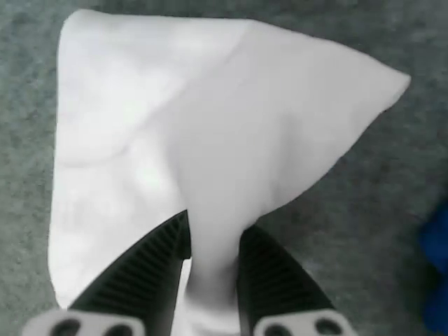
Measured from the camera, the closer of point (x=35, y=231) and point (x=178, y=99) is point (x=178, y=99).
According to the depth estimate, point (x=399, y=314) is 177 mm from the camera.
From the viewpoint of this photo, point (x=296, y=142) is 151 mm away.
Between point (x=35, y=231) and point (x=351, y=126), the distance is 199 mm.
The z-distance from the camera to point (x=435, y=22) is 152 mm.
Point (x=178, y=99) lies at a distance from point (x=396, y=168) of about 118 mm.
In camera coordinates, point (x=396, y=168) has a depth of 165 mm.
